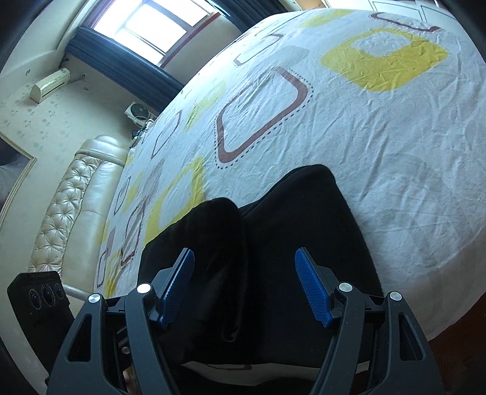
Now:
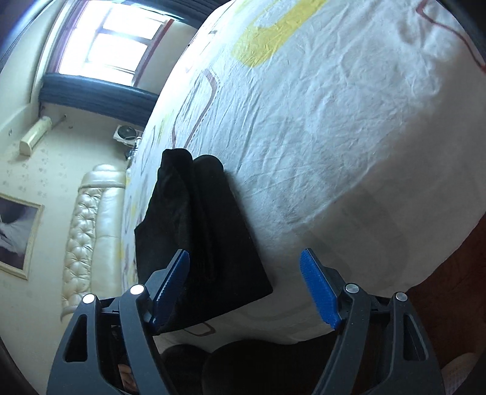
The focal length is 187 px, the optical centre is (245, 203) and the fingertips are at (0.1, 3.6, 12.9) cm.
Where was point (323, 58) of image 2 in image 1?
[450, 122]
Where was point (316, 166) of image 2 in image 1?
[452, 219]
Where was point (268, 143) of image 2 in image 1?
[407, 181]
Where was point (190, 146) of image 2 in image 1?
[262, 143]
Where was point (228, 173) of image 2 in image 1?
[347, 196]
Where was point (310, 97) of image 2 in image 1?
[445, 153]
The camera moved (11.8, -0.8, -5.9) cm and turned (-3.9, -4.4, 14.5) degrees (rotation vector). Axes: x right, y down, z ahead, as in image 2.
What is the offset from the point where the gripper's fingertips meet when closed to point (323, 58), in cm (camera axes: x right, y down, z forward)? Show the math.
In image 1: (450, 122)
Lens distortion: too large to triangulate
Depth by eye ≈ 12.4 cm
Right of the camera ≈ 7.3 cm
Down from the camera ≈ -13.6 cm
From the fingertips = (right, down, depth) − fingertips = (7.3, -13.6, 12.4) − (0.1, 3.6, 12.9) = (7.2, -17.2, -0.5) cm
Would closing now pinch that exact spot? no
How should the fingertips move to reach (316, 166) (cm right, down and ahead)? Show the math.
In image 1: (452, 219)
Lens distortion: too large to triangulate
Depth by eye ≈ 12.0 cm
Right of the camera ≈ 4.8 cm
Down from the camera ≈ -2.6 cm
From the fingertips = (right, down, depth) − fingertips = (4.8, -2.6, 12.0) − (0.1, 3.6, 12.9) = (4.7, -6.2, -0.9) cm
Would closing now pinch that exact spot? no
